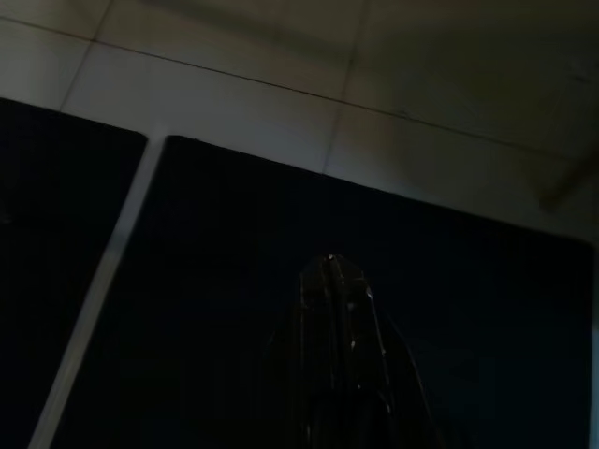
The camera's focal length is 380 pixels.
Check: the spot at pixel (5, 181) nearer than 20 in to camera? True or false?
False.

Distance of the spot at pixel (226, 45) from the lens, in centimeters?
87.6 cm.

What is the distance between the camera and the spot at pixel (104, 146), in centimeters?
79.4 cm.

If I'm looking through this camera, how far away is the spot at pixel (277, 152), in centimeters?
81.4 cm.

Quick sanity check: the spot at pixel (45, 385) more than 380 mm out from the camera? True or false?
True.

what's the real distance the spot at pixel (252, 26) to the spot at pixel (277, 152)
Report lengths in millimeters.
331 mm.

